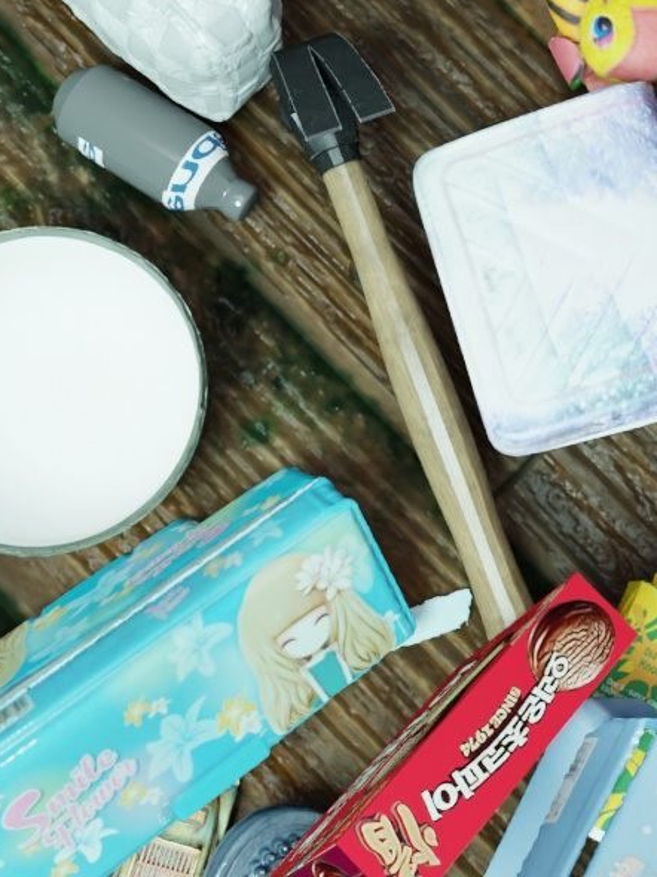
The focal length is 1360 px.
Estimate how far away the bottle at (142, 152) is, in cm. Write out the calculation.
Edge pixels: (60, 85), (254, 206)
Physical size ≈ 11.6 cm
Size in pixels = √((254 - 60)² + (206 - 85)²) = 229 px
Distance = focal length · physical size / size in pixels = 1360 · 11.6 / 229 = 68.9 cm
